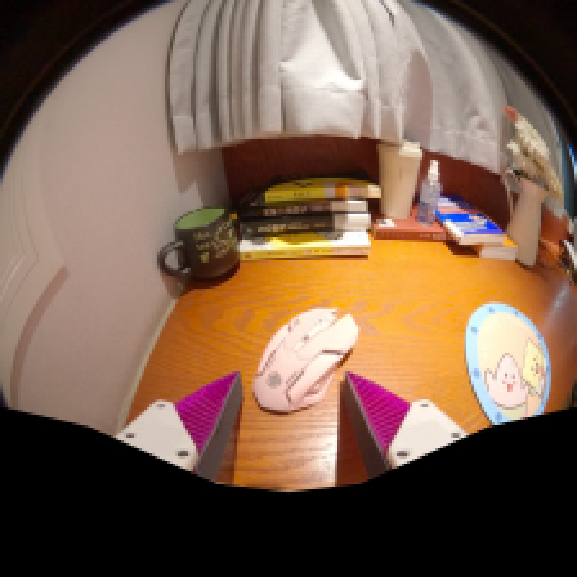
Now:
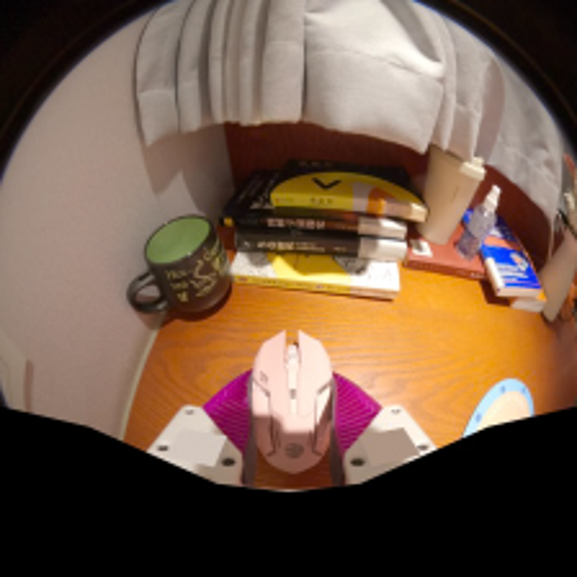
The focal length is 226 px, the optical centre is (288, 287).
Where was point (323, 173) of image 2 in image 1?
[300, 180]
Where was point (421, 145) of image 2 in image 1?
[354, 133]
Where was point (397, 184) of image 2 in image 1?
[358, 179]
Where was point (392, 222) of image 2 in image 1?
[356, 201]
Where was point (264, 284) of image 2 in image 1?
[265, 256]
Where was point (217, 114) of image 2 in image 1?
[226, 135]
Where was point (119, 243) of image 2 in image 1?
[156, 218]
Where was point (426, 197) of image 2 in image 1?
[380, 182]
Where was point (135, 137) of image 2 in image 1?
[168, 148]
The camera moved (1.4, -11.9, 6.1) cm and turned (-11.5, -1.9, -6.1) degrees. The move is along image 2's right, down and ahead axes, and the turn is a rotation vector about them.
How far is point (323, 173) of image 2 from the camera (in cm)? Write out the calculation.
Match in image 1: (300, 180)
Lens distortion: too large to triangulate
Estimated depth ≈ 30.6 cm
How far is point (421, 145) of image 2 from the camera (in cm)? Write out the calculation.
Match in image 1: (354, 133)
Lens distortion: too large to triangulate
Estimated depth ≈ 11.8 cm
